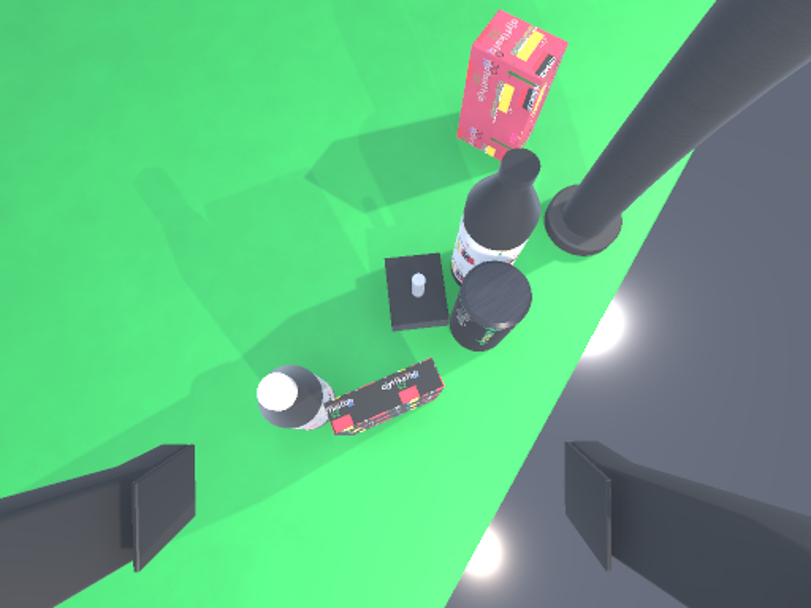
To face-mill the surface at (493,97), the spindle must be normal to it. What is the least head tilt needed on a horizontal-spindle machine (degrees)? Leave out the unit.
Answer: 0
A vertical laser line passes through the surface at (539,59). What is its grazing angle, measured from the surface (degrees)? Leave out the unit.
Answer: 90
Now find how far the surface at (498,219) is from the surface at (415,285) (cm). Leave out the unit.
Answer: 13
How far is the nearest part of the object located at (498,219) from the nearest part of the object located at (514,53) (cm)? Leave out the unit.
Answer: 12
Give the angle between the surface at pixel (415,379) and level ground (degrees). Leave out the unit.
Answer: 0
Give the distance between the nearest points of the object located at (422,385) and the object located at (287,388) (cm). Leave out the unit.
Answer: 1
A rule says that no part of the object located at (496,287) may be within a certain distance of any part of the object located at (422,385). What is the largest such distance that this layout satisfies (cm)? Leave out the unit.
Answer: 5
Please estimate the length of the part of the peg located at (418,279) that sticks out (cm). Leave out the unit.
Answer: 4
